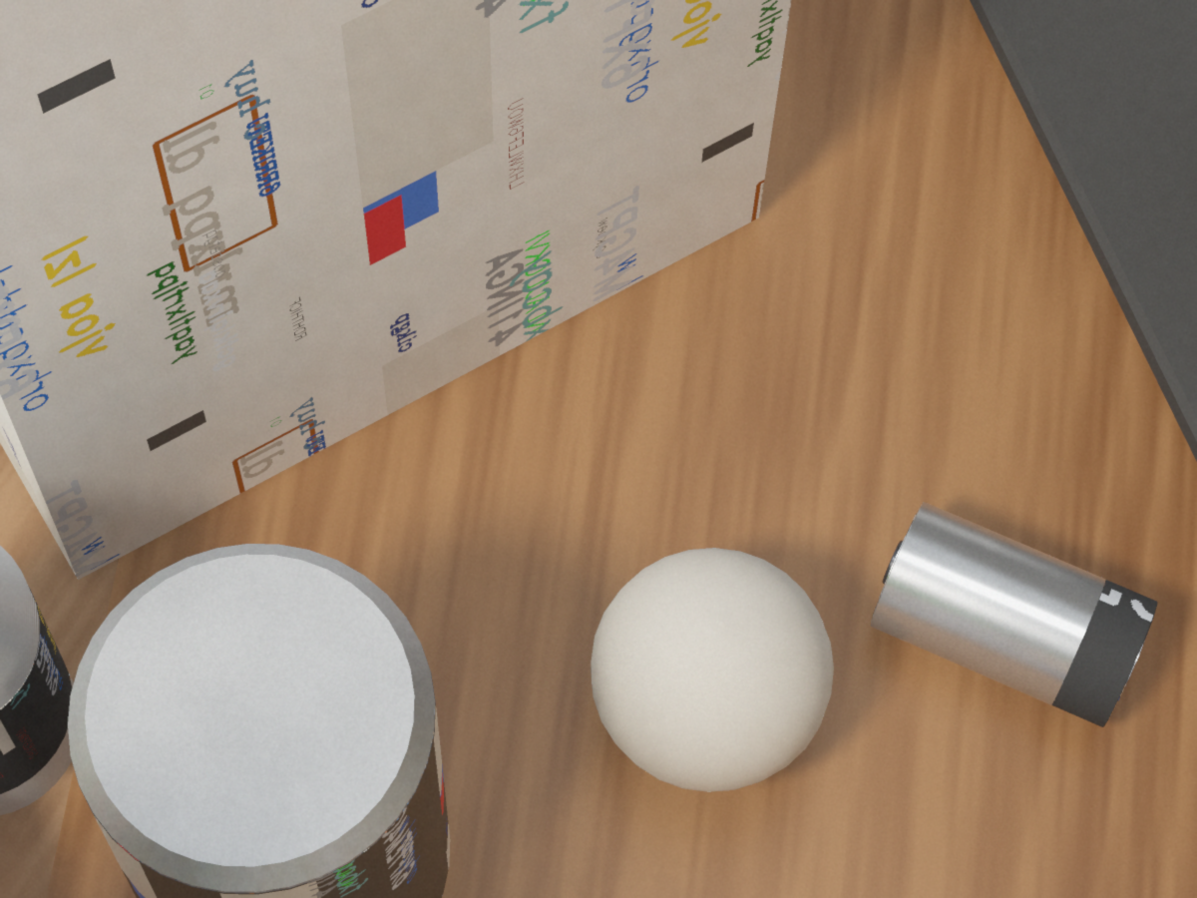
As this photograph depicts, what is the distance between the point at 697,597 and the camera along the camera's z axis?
0.62 m

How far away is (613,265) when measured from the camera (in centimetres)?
70.1

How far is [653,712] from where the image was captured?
622 mm

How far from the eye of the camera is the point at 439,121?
58.9cm

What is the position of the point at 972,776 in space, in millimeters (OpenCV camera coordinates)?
(90, 79, 665)

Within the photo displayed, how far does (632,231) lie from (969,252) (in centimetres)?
9.5

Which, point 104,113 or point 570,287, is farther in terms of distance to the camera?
point 570,287

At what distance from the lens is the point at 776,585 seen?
0.63 m

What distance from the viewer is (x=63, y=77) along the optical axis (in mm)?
499

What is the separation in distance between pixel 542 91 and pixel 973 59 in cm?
18.7

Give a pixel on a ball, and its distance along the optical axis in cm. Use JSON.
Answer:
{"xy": [711, 670], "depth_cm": 61.7}

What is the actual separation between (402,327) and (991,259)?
0.535 ft

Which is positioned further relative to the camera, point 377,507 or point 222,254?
point 377,507

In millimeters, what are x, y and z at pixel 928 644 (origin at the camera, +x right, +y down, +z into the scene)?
(79, 47, 660)

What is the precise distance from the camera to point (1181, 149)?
0.73 m

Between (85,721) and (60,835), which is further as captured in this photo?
(60,835)

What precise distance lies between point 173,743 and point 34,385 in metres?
0.09

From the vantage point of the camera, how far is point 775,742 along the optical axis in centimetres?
62.6
